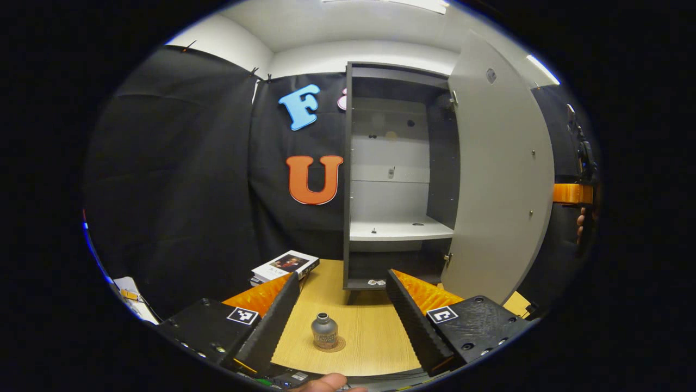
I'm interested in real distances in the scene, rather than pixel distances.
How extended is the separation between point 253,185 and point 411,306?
3.351 feet

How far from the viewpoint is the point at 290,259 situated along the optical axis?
27.26 inches

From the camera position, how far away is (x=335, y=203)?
92.1 cm

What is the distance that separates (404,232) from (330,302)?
0.408 meters

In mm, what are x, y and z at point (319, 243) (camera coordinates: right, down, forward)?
(-147, 297, 943)

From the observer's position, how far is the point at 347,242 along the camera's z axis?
18.50 inches

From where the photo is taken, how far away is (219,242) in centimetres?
72.1

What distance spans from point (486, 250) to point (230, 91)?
1.345m

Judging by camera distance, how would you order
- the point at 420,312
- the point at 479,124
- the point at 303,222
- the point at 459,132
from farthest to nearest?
the point at 303,222, the point at 459,132, the point at 479,124, the point at 420,312

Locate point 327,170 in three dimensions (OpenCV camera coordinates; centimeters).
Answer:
(-10.2, -16.2, 91.7)

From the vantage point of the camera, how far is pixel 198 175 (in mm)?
605

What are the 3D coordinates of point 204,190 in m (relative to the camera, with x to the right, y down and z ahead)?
(-0.692, -0.036, 0.645)

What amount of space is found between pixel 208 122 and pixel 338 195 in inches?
33.12

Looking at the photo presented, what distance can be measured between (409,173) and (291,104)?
2.734 feet

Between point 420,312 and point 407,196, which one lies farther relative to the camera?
point 407,196

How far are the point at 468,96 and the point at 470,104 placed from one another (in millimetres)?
37

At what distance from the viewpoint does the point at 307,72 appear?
2.871 feet

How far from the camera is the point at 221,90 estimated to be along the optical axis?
22.87 inches

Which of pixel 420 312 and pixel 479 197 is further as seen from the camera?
pixel 479 197

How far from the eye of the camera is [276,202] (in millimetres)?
932

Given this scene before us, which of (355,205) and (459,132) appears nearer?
(459,132)

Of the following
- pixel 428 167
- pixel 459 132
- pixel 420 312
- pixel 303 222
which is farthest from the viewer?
pixel 303 222

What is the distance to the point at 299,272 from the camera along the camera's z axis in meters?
0.596
